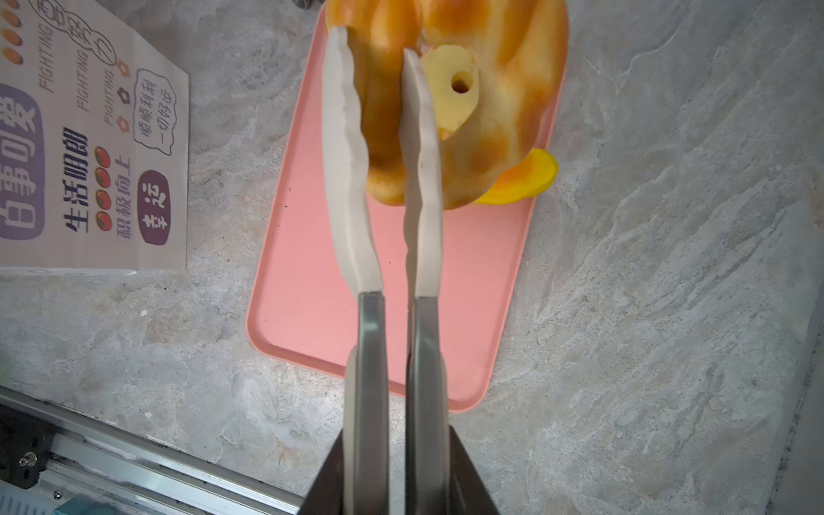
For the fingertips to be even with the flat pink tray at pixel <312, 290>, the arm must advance two hundred twenty millimetres.
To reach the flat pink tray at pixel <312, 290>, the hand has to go left.
